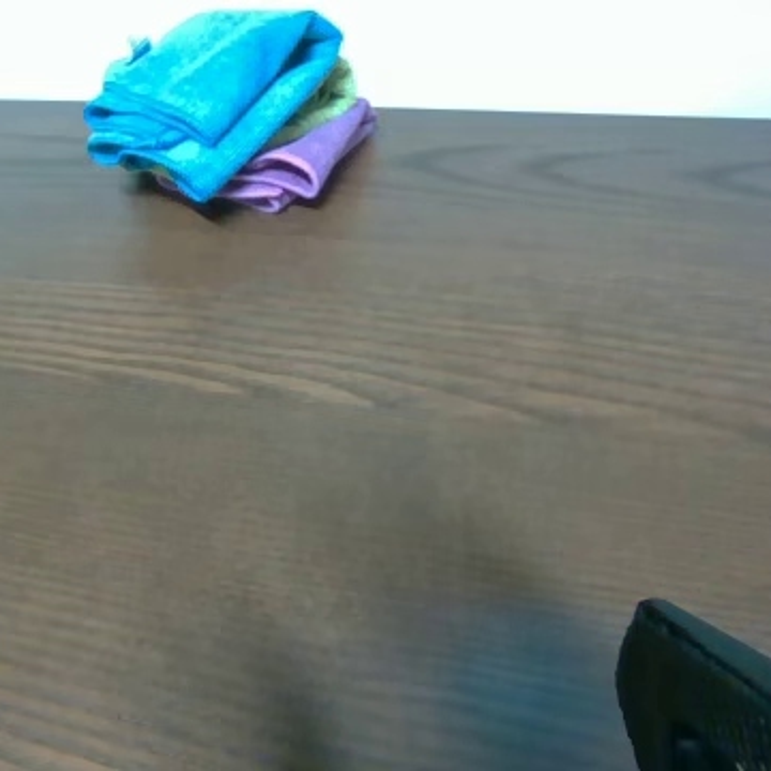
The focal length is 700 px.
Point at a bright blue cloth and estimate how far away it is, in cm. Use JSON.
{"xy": [206, 93], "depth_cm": 40.1}
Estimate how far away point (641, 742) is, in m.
0.090
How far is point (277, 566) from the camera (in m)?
0.266
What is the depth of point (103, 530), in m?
0.282
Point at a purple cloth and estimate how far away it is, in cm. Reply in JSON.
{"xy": [281, 178], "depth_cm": 44.2}
